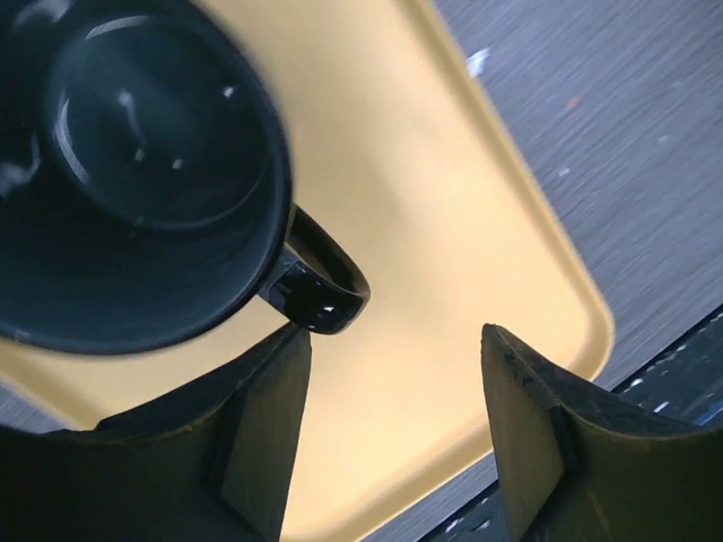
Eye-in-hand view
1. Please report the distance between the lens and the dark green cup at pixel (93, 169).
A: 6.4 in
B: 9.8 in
A
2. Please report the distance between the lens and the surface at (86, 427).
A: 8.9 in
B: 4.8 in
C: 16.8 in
A
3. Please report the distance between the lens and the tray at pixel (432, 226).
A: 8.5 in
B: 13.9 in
A
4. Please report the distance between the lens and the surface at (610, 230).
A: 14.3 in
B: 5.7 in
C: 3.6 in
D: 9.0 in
D
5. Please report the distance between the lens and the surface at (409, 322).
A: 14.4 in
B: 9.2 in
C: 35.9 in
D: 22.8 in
B
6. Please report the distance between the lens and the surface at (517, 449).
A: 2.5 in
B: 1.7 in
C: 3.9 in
C
